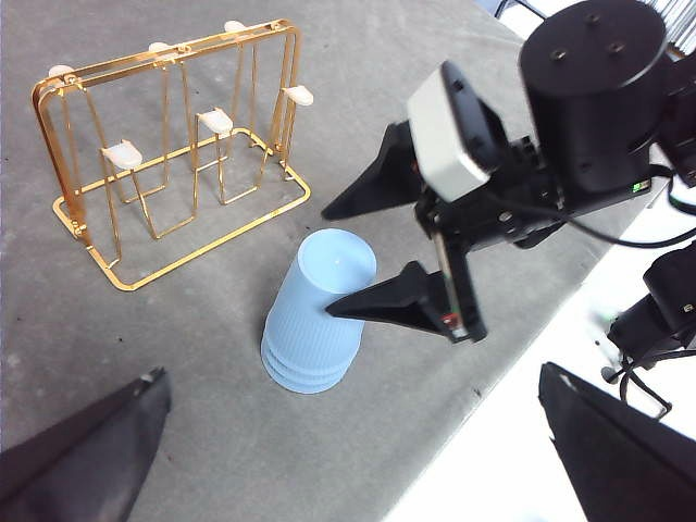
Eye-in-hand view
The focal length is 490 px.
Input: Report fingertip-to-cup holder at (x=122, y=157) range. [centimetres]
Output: 30.5 cm
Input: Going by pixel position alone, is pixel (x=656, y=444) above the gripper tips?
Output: no
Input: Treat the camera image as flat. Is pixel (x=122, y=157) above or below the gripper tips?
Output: above
